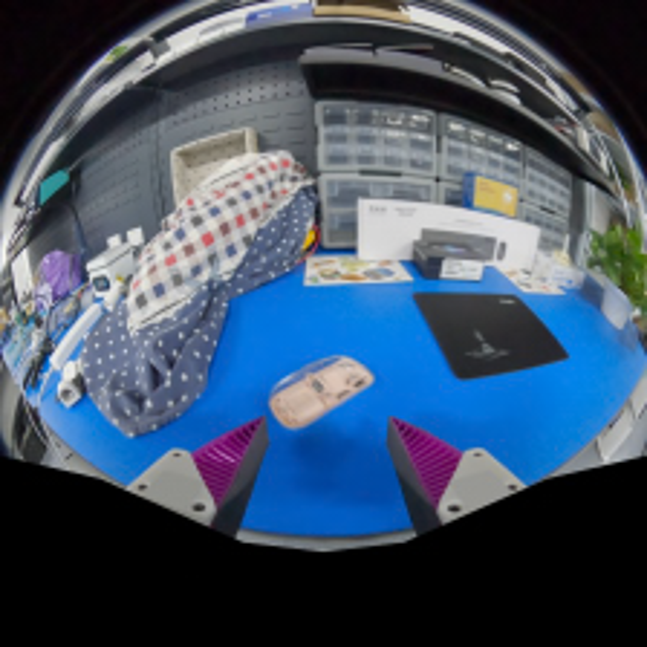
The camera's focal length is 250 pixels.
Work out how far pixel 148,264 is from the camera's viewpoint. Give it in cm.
34.4cm
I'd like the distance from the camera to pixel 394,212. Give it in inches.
19.6in
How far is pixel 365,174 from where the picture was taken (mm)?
511mm
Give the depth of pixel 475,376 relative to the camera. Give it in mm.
266mm
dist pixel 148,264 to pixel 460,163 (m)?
0.714m
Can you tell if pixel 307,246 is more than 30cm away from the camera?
yep
